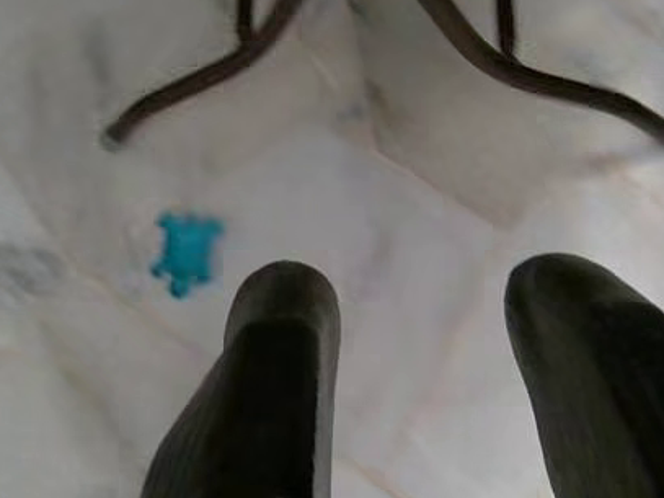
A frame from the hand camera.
What's the depth to the surface at [12, 30] (inches)? Answer in JSON.
=> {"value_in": 33.1}
Along the viewing direction, how far away is the surface at [473, 204] (inches)? Answer in JSON.
=> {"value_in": 26.9}
Where along the depth axis is the surface at [361, 409], counting from the camera (inches)? Answer in JSON.
=> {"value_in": 25.3}
Estimate the camera's range to the surface at [128, 350]. In inches, please. Answer in JSON.
=> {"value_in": 26.5}
distance from camera to the surface at [242, 167] (inches)? Answer in JSON.
=> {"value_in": 28.1}
